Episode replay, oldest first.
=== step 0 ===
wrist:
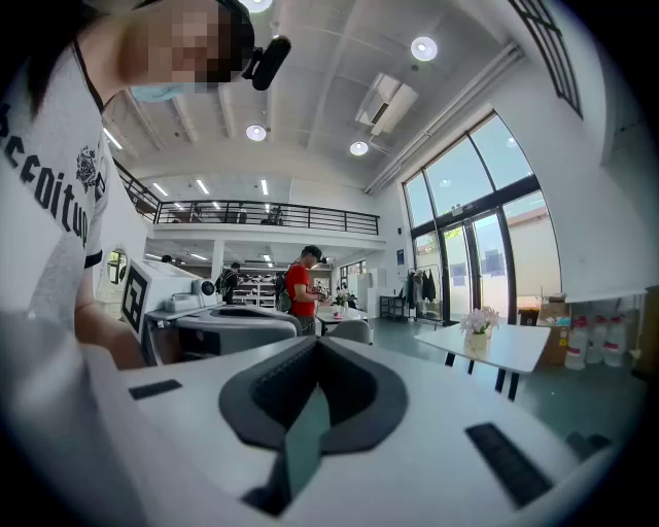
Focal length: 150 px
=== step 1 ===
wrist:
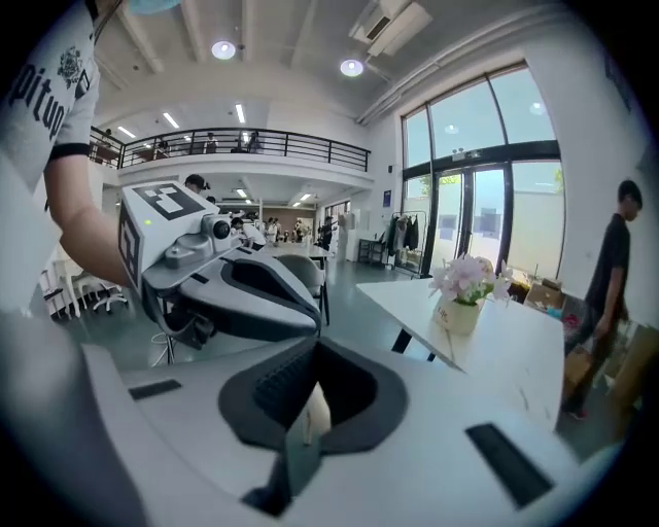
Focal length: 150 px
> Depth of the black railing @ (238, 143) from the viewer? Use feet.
That's 10.8 feet.
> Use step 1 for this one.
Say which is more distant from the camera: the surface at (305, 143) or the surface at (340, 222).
It's the surface at (340, 222).
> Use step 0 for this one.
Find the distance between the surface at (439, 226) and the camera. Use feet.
Somewhere near 11.1 feet.
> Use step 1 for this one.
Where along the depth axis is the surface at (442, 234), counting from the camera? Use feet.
9.2 feet from the camera.
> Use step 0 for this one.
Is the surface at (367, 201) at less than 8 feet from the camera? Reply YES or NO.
NO.
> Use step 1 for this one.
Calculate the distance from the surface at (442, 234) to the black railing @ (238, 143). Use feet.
Roughly 18.2 feet.
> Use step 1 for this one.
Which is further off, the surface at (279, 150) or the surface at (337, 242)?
The surface at (337, 242), it's more distant.
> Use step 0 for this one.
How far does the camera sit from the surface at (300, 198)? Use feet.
It's about 16.3 feet away.
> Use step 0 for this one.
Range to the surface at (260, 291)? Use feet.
Its depth is about 14.9 feet.
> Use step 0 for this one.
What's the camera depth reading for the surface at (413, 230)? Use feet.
Somewhere near 13.8 feet.
